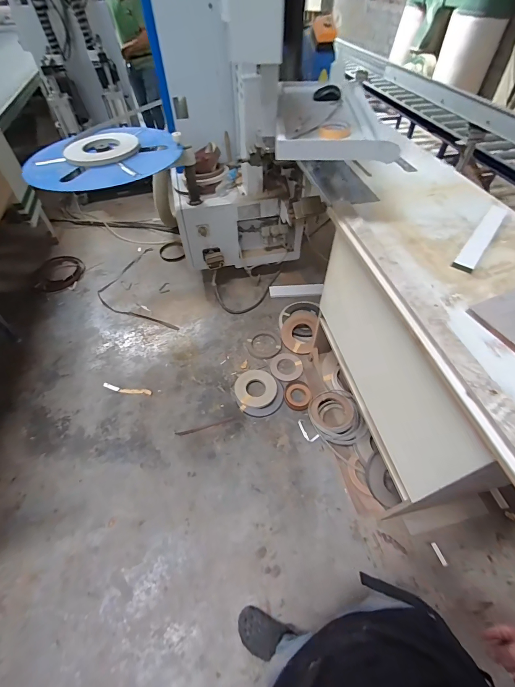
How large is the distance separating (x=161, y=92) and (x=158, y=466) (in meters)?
2.133

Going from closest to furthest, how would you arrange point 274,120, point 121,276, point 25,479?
point 274,120 < point 25,479 < point 121,276

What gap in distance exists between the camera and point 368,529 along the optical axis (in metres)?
1.331

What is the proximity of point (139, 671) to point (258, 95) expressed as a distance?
197.3cm

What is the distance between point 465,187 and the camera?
1211 mm

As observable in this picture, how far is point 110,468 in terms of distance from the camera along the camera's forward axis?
4.968 ft

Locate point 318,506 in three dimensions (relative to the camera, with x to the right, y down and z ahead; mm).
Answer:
(276, 742, 1395)

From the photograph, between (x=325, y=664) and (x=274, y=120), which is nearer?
(x=325, y=664)

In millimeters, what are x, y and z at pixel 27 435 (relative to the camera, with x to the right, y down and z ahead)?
(-1221, 488, 1625)

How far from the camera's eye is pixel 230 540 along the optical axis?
4.319ft

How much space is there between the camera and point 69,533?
4.307 feet

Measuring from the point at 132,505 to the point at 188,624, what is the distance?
0.512m

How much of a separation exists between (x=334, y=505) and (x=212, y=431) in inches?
26.55

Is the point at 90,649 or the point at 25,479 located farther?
the point at 25,479

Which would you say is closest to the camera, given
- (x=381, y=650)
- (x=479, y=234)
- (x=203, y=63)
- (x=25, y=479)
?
(x=381, y=650)

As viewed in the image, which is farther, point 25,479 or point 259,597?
point 25,479

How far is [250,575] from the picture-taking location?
124.6 cm

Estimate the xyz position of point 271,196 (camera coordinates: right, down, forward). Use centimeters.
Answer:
(8.7, -91.7, 191.4)

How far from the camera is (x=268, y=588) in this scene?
121.6 cm

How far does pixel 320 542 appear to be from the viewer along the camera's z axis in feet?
4.280

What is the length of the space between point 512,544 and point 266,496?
104.8 cm

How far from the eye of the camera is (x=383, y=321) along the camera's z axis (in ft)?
3.729

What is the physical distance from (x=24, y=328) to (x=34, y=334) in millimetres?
66
